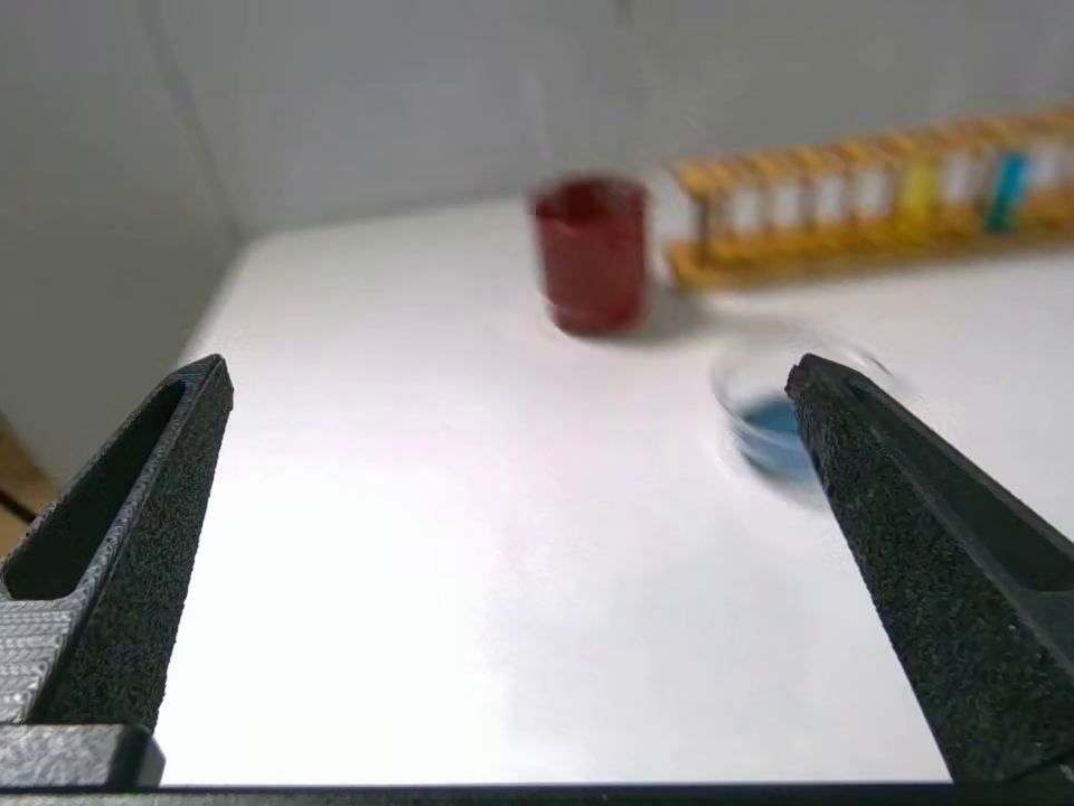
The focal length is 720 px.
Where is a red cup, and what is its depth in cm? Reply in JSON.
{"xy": [611, 253], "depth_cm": 46.2}
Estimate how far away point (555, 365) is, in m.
0.481
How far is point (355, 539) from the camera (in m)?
0.401
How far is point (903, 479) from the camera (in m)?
0.090
